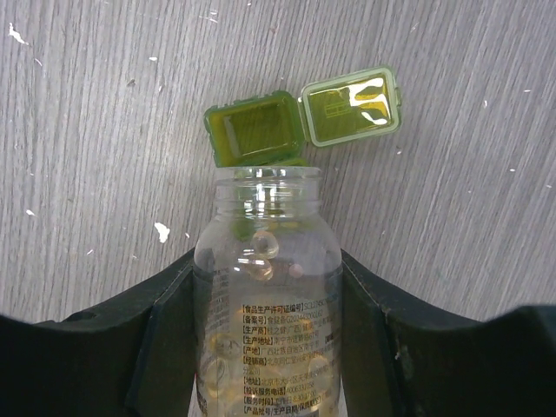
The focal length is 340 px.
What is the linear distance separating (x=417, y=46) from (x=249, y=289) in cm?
15.0

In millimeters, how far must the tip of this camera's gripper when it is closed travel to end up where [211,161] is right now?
56

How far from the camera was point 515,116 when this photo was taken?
18.6 centimetres

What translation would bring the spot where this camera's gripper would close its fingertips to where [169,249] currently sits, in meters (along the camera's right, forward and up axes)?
(-0.052, 0.027, -0.002)

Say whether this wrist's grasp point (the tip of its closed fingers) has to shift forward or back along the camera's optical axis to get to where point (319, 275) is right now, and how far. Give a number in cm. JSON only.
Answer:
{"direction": "back", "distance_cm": 4.6}

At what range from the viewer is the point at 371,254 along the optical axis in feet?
0.631

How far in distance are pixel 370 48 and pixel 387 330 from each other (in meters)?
0.146

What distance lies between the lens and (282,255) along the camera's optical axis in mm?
101

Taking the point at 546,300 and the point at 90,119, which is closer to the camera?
the point at 90,119

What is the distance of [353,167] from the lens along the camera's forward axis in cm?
18.0

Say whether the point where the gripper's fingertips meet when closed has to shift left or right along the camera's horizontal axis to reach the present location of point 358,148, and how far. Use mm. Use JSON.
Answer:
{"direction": "right", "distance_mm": 46}

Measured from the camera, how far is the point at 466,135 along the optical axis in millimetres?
184

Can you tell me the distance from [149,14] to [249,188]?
0.106 meters

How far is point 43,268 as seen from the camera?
171 millimetres

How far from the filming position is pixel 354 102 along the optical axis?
0.149 meters

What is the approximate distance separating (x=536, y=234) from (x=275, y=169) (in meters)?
0.189

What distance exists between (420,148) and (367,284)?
0.114 m

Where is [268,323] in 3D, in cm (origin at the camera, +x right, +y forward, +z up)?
(-0.2, 9.7, -3.2)

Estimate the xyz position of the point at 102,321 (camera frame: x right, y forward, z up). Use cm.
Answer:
(-3.4, 6.8, -2.2)

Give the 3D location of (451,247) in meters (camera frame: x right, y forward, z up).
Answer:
(0.104, 0.198, -0.020)

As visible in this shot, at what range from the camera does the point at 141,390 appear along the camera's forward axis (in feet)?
0.240

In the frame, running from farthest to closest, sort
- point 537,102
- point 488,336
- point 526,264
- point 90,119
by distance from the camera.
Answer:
point 526,264, point 537,102, point 90,119, point 488,336

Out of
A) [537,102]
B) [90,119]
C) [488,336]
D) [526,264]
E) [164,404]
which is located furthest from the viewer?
[526,264]

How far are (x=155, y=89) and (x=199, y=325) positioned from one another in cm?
11.1

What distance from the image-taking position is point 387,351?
0.069m

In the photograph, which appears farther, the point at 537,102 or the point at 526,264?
the point at 526,264

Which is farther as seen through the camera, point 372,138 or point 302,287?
point 372,138
